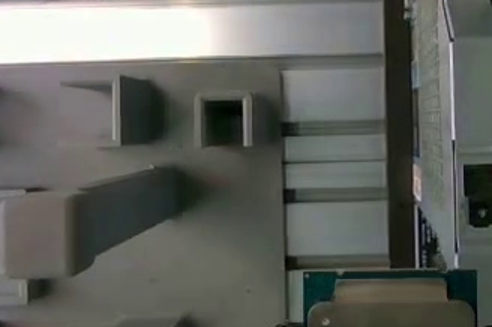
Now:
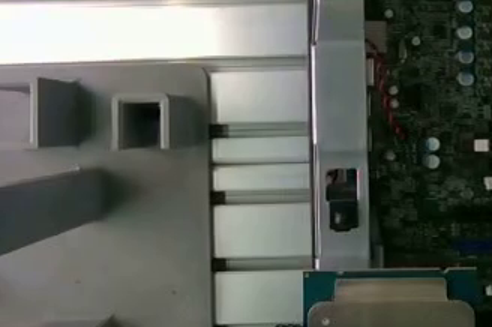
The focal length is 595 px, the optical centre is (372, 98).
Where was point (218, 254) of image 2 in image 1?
[291, 252]
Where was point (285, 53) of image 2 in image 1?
[355, 51]
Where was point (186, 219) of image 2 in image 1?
[261, 217]
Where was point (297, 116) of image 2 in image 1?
[367, 114]
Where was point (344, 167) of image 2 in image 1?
[482, 162]
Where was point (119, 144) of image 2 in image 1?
[202, 142]
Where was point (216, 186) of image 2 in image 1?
[289, 184]
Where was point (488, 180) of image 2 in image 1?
out of view
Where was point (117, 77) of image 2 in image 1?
[189, 75]
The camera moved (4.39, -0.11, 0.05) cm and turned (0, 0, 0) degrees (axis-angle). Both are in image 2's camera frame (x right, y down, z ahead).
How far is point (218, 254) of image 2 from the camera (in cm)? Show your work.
In image 1: (291, 252)
Lens distortion: small
Without the rotation = (291, 252) rotated by (0, 0, 0) degrees = (291, 252)
Shift in x = 291 - 218 = 73 px
Pixels from centre = 291 - 372 = -81 px
Depth = (focal length · move right - pixels from centre · move ahead) / shift = (595 · 4.39 - (-81) · 0.05) / 73 = (2612.05 - (-4.05)) / 73 = 2616.1 / 73 = 35.8 cm
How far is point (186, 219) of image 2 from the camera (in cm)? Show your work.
In image 1: (261, 217)
Lens distortion: small
Without the rotation = (261, 217) rotated by (0, 0, 0) degrees = (261, 217)
Shift in x = 261 - 186 = 75 px
Pixels from centre = 261 - 372 = -111 px
Depth = (focal length · move right - pixels from centre · move ahead) / shift = (595 · 4.39 - (-111) · 0.05) / 75 = (2612.05 - (-5.55)) / 75 = 2617.6 / 75 = 34.9 cm
